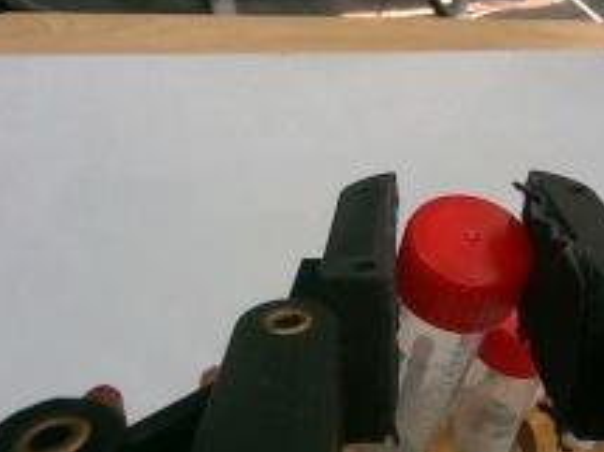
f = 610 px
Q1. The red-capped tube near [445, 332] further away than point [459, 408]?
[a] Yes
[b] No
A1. b

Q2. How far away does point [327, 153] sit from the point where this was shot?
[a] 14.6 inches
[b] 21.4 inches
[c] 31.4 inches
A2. a

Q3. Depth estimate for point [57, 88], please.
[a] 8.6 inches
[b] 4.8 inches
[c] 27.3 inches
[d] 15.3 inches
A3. d

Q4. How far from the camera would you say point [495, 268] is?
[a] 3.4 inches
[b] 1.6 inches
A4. a

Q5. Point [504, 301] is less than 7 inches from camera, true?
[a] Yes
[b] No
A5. a

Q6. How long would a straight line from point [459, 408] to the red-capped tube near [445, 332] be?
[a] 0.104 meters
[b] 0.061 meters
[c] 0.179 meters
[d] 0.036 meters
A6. b

